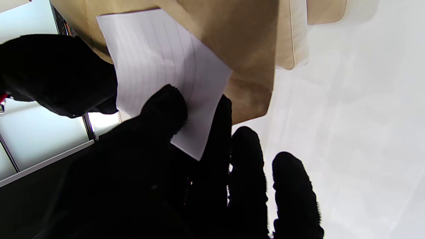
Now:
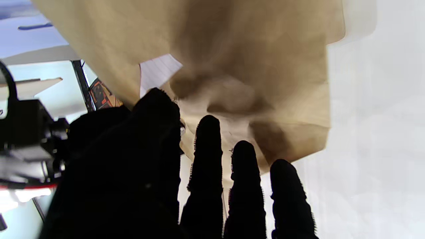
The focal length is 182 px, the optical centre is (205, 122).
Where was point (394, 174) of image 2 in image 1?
[341, 160]
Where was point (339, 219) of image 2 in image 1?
hidden
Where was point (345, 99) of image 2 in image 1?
[322, 84]
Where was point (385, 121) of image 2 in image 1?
[349, 113]
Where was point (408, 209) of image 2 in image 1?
[342, 191]
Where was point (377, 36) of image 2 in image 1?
[370, 26]
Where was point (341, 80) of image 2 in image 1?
[324, 64]
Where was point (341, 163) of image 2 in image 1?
[301, 143]
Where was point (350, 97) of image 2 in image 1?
[327, 83]
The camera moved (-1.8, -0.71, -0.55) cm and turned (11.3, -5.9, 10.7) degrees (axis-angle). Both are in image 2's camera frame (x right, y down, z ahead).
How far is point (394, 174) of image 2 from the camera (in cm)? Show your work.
Match in image 1: (341, 160)
Lens distortion: small
Without the rotation = (341, 160) rotated by (-11.3, 5.9, -10.7) degrees = (390, 172)
Shift in x = 390 - 394 = -4 px, too small to triangulate
Estimated depth ≈ 36.1 cm
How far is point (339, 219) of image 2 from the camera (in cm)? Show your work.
Match in image 1: hidden, so can't triangulate
Estimated depth ≈ 44.8 cm
